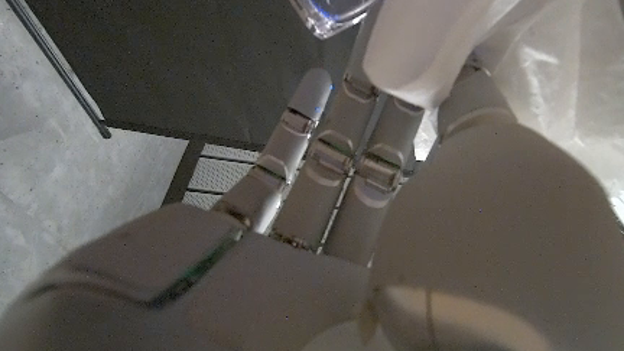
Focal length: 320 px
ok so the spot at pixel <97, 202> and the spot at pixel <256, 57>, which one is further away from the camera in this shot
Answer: The spot at pixel <97, 202> is more distant.
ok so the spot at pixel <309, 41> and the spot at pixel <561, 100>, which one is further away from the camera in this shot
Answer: The spot at pixel <309, 41> is more distant.
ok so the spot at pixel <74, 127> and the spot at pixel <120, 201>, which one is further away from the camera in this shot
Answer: The spot at pixel <120, 201> is more distant.
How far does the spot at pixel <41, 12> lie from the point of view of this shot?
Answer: 73.3 centimeters or so.
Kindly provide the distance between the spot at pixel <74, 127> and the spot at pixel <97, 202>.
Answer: Approximately 24.8 centimeters.
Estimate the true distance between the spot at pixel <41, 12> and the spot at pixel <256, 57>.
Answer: Straight line: 42.3 centimeters.
